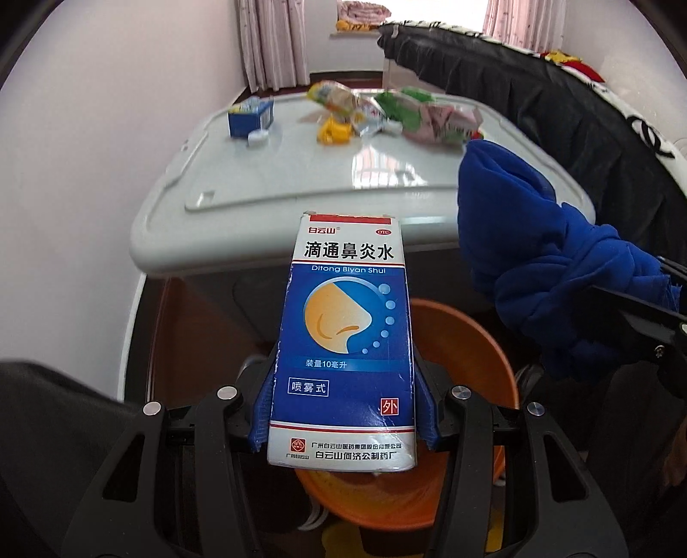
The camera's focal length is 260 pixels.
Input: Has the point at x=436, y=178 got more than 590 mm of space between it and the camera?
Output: No
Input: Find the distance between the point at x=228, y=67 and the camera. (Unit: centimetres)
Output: ~109.1 cm
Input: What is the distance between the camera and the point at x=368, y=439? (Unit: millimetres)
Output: ~77 mm
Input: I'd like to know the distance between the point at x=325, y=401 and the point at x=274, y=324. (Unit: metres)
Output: ~0.363 m
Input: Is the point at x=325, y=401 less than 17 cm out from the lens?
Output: Yes
